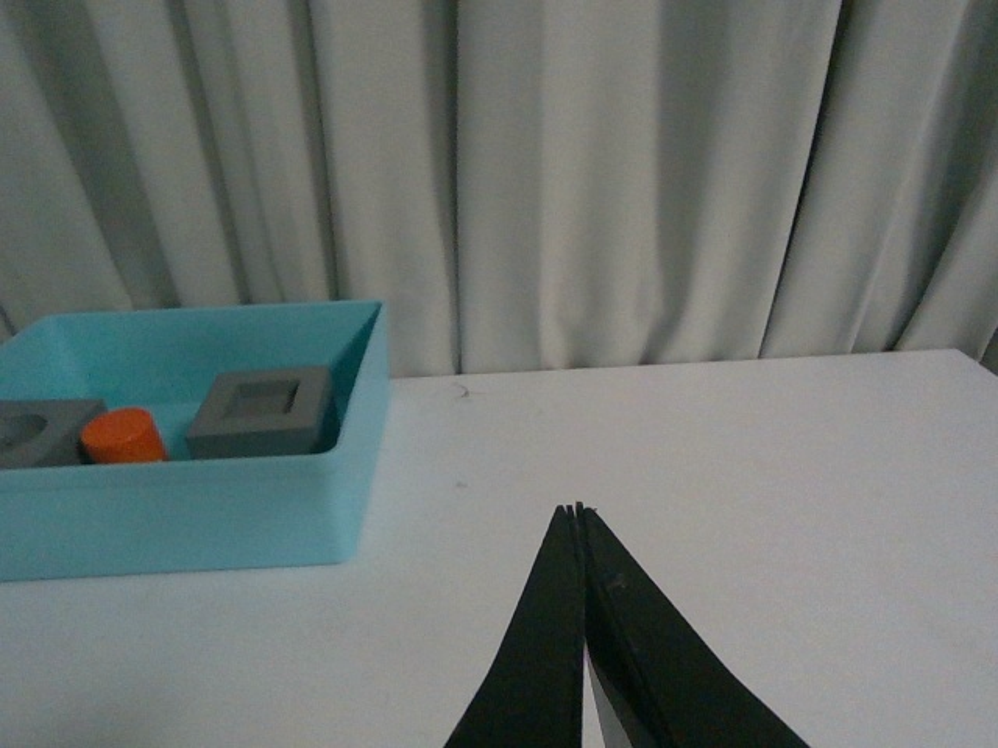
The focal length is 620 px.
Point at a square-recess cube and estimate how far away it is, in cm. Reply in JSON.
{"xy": [254, 413], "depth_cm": 46.6}
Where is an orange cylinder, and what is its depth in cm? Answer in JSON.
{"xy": [122, 435], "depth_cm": 43.4}
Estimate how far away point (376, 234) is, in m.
0.563
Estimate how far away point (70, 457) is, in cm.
43.3
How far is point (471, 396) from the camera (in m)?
0.619
